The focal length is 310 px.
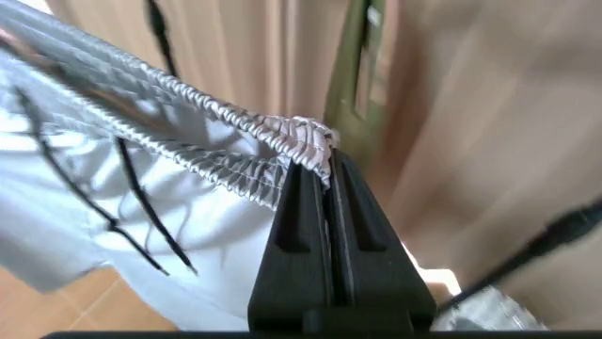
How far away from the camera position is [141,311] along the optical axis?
102.4 centimetres

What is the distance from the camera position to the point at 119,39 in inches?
41.71

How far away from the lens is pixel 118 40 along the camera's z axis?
1.07 m
